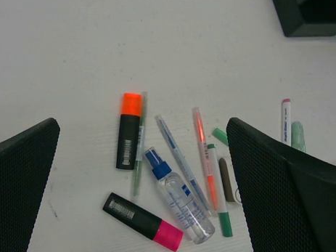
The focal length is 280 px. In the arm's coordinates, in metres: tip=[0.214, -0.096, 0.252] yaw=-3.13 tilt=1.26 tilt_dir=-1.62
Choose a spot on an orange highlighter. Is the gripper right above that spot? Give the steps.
Orange highlighter: at (129, 131)
Going straight down, the gripper lands at: (115, 183)
Gap right in the image ≈ 0.016 m
Gap up in the image ≈ 0.066 m
Image right, in the arm's axes = (cos(yaw), sin(yaw)) = (cos(-3.13), sin(-3.13)) = (-1.000, -0.012)
Image up, in the arm's axes = (-sin(yaw), cos(yaw)) = (0.012, -1.000)
Move = gap right * image right + gap up * image up = 0.016 * (-1.000, -0.012) + 0.066 * (0.012, -1.000) = (-0.015, -0.066) m
New position = tip + move = (0.214, -0.096) + (-0.015, -0.066) = (0.199, -0.162) m
Length of the move = sqrt((-0.015)^2 + (-0.066)^2) = 0.068 m
Lined up (within 0.02 m)? 0.068 >= 0.02, so no
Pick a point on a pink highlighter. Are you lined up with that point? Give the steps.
Pink highlighter: at (143, 221)
Going straight down, the gripper lands at: (115, 183)
Gap right in the image ≈ 0.035 m
Gap up in the image ≈ -0.045 m
Image right, in the arm's axes = (cos(yaw), sin(yaw)) = (cos(-3.13), sin(-3.13)) = (-1.000, -0.012)
Image up, in the arm's axes = (-sin(yaw), cos(yaw)) = (0.012, -1.000)
Move = gap right * image right + gap up * image up = 0.035 * (-1.000, -0.012) + (-0.045) * (0.012, -1.000) = (-0.036, 0.045) m
New position = tip + move = (0.214, -0.096) + (-0.036, 0.045) = (0.178, -0.051) m
Length of the move = sqrt((-0.036)^2 + 0.045^2) = 0.058 m
Lined up (within 0.02 m)? 0.058 >= 0.02, so no
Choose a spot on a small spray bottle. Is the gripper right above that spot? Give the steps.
Small spray bottle: at (179, 204)
Going straight down, the gripper lands at: (115, 183)
Gap right in the image ≈ 0.080 m
Gap up in the image ≈ -0.026 m
Image right, in the arm's axes = (cos(yaw), sin(yaw)) = (cos(-3.13), sin(-3.13)) = (-1.000, -0.012)
Image up, in the arm's axes = (-sin(yaw), cos(yaw)) = (0.012, -1.000)
Move = gap right * image right + gap up * image up = 0.080 * (-1.000, -0.012) + (-0.026) * (0.012, -1.000) = (-0.080, 0.025) m
New position = tip + move = (0.214, -0.096) + (-0.080, 0.025) = (0.134, -0.071) m
Length of the move = sqrt((-0.080)^2 + 0.025^2) = 0.084 m
Lined up (within 0.02 m)? 0.084 >= 0.02, so no
